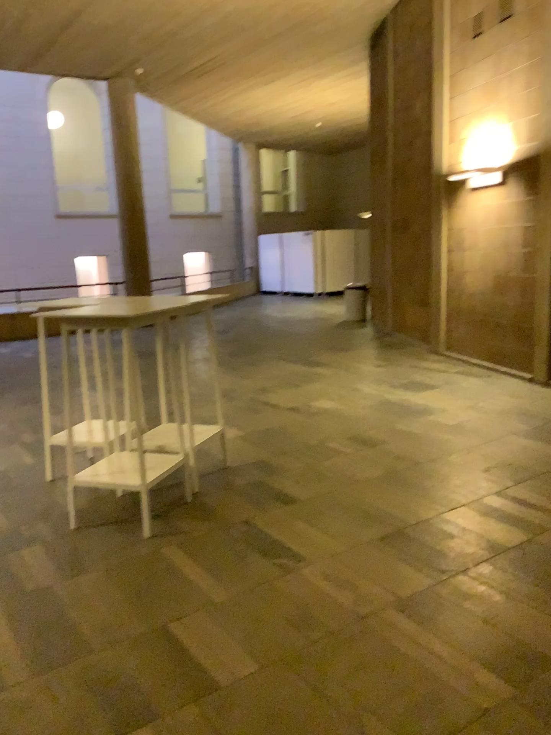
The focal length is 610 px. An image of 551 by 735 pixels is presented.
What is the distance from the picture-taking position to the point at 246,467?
4.13 m

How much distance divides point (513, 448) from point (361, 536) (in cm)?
176

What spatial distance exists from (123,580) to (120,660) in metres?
0.57

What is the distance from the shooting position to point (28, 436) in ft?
16.1

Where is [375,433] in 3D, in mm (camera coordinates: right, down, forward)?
(790, 576, 4730)

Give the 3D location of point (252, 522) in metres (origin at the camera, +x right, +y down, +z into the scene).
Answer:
(-0.12, 0.88, 3.30)

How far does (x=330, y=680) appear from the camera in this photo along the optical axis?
207 cm

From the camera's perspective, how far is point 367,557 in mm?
2889

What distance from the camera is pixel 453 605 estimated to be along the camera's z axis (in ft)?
8.09

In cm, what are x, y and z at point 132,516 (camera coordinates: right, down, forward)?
(-81, 89, 345)

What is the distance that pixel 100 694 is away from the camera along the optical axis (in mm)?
2037

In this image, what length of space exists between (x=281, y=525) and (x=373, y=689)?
50.3 inches

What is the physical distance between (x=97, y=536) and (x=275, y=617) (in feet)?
3.98

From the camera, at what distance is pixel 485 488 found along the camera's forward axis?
3.63 meters

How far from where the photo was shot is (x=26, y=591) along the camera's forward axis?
2.71 meters

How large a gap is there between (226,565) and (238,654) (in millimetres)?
650

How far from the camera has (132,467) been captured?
135 inches
